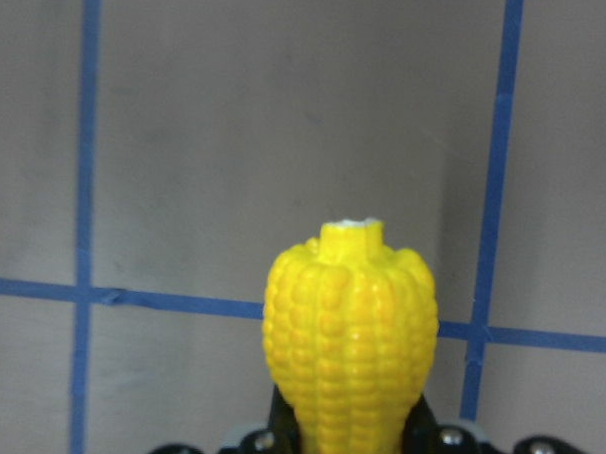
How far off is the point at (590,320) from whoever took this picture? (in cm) ~26.9 cm
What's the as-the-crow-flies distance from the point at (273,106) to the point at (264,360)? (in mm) ~149 mm
